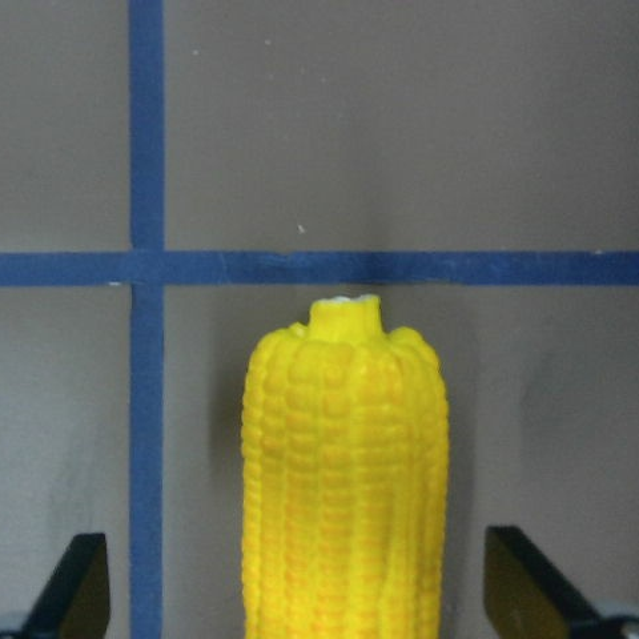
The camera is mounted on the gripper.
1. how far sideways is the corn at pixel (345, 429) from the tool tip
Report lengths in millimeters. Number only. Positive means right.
+11
